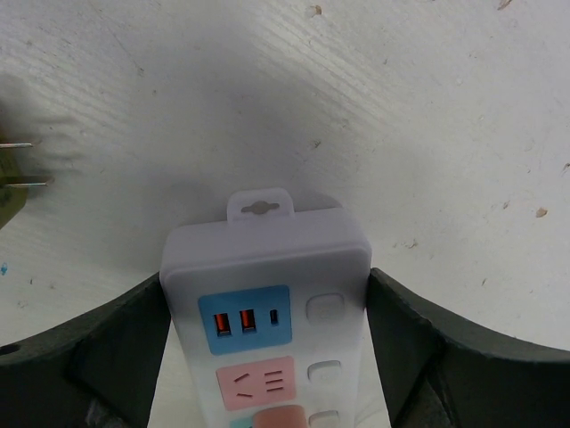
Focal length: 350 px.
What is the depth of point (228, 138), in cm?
12.9
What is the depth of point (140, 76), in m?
0.114
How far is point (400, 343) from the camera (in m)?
0.105
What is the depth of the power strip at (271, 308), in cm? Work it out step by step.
Real size ~ 7.5 cm
Opposite edges: (170, 308), (363, 308)
Size in the image = 363 - 170 = 193 px
Depth = focal length * real size / size in the image = 350 * 7.5 / 193 = 13.6 cm
